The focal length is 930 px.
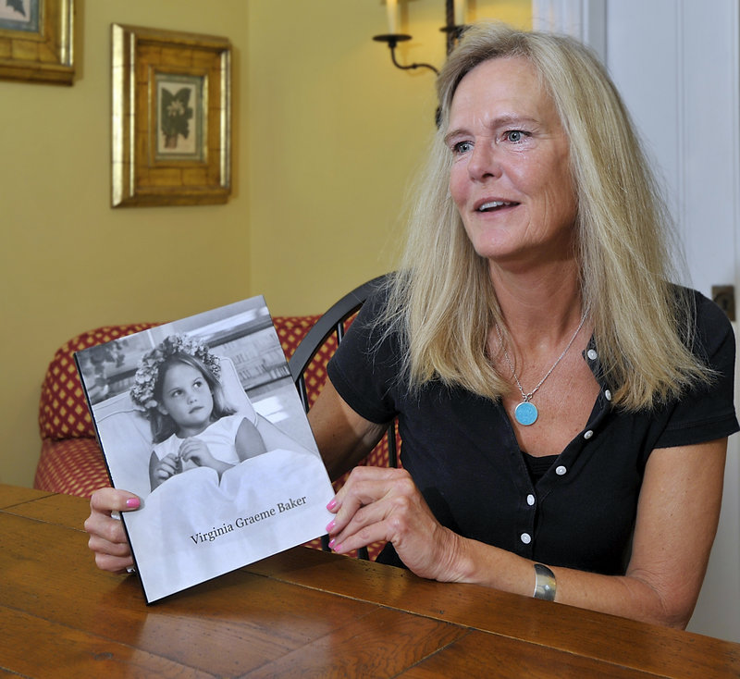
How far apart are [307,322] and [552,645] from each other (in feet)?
7.10

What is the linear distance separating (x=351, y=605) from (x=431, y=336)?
559 millimetres

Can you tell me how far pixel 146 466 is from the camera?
1.01 meters

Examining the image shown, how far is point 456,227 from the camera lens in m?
1.46

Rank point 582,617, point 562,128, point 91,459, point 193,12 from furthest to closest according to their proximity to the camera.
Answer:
point 193,12 > point 91,459 > point 562,128 > point 582,617

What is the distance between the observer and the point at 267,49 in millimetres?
3418

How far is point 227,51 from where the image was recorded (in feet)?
11.1

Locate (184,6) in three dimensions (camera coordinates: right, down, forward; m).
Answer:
(-0.65, -1.16, 3.26)

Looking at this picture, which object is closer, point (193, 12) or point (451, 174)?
point (451, 174)

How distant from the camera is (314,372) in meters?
2.82

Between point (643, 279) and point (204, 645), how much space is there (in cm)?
84

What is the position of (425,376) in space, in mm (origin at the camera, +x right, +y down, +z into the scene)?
(83, 57, 1416)

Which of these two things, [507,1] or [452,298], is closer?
[452,298]

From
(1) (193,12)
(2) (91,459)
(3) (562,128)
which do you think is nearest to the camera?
(3) (562,128)

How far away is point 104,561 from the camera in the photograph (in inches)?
41.3

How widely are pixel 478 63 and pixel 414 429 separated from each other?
0.57 m

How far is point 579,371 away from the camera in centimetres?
140

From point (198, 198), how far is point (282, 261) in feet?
1.25

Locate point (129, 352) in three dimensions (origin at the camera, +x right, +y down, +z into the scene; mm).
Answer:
(-263, 15, 1020)

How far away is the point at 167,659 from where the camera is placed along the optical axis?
82 centimetres

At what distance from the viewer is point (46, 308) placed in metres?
2.97

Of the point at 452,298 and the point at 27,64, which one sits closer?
the point at 452,298

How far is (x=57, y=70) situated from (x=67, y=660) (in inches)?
97.1
